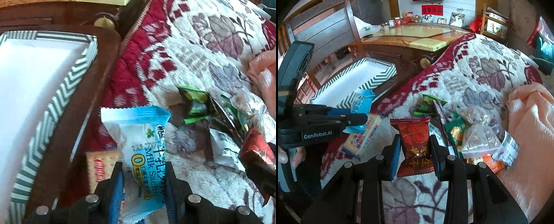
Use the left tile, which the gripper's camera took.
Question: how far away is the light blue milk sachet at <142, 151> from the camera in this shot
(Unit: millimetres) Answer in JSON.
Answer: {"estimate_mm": 104}

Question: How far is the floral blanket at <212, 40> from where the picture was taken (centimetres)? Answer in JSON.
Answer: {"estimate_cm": 40.1}

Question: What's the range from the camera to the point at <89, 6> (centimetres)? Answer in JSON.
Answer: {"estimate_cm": 45.6}

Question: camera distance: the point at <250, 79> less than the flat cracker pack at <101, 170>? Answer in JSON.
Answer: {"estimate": false}

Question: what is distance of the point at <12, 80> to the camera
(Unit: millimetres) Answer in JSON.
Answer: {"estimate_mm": 214}

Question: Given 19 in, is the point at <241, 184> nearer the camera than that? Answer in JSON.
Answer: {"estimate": true}

